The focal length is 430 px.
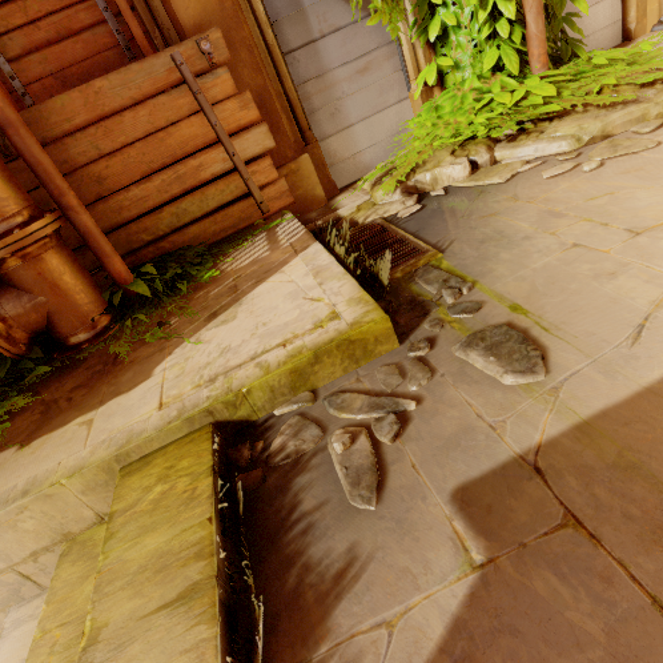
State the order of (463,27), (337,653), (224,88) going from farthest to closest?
(463,27)
(224,88)
(337,653)

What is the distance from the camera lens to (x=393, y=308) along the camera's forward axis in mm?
2466

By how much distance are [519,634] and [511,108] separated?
158 inches

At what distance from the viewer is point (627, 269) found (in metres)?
1.98

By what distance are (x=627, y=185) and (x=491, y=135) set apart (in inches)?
53.0

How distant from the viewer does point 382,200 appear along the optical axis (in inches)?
148

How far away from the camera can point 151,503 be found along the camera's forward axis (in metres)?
1.74

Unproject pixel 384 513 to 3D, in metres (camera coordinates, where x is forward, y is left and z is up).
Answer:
(1.45, -0.18, -0.62)

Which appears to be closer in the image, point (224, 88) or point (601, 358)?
point (601, 358)

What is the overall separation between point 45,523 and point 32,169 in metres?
2.40

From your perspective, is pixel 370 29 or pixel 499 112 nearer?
pixel 499 112

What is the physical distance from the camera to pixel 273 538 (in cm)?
154

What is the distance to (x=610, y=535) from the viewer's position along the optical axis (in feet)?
3.78

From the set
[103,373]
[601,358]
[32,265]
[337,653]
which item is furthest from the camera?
[32,265]

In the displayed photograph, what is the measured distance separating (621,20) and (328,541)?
6774 millimetres

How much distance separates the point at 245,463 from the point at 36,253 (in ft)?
7.76

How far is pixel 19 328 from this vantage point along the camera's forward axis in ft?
10.4

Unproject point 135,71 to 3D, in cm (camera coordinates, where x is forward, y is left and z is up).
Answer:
(346, 161, 213)

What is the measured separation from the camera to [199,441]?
6.41 feet

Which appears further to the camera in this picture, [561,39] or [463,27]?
[561,39]

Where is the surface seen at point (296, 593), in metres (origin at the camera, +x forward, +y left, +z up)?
(1.35, 0.11, -0.82)

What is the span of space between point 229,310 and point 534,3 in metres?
3.80

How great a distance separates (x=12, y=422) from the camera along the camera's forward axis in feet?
8.86
